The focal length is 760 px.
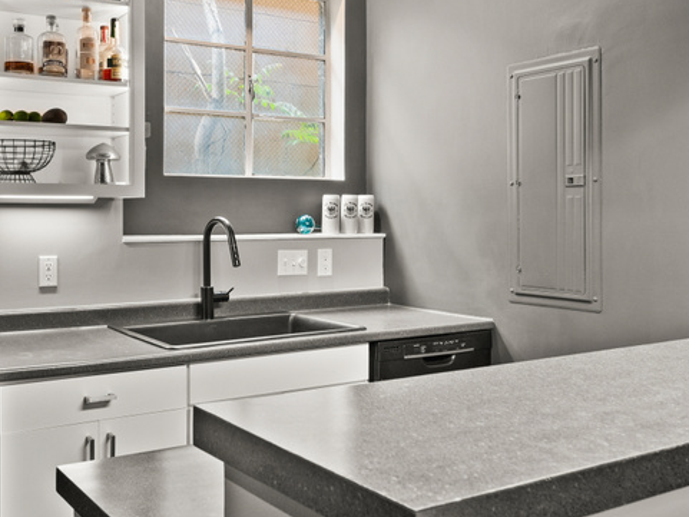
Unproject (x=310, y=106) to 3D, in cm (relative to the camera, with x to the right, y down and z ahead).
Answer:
(-18, -76, 384)

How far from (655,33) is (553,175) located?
1.99 feet

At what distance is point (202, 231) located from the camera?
3.33 metres

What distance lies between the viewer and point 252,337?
10.8ft

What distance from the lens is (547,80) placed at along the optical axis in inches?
124

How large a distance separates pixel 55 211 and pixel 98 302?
0.40m

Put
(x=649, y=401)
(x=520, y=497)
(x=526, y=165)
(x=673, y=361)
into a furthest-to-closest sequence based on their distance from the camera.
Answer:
(x=526, y=165), (x=673, y=361), (x=649, y=401), (x=520, y=497)

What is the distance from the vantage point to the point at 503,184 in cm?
331

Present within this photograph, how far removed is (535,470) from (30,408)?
1843 millimetres

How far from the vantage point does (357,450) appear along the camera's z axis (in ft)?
2.39

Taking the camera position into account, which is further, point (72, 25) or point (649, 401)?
point (72, 25)

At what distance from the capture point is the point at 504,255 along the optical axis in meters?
3.34

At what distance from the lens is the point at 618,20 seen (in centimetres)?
290

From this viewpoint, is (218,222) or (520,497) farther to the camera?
(218,222)

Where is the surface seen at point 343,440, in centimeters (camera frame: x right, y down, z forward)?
(-1, 17, 76)

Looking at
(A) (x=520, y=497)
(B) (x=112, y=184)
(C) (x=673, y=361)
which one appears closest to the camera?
(A) (x=520, y=497)

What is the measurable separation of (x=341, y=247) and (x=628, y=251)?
122 cm

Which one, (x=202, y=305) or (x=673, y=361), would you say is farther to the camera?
(x=202, y=305)

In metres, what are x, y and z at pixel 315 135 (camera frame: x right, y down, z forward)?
(-0.16, -0.62, 3.86)

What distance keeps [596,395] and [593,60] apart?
2237 mm

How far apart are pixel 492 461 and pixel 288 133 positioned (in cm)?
316

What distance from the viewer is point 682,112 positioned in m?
2.75

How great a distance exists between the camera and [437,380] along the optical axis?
1.06 metres
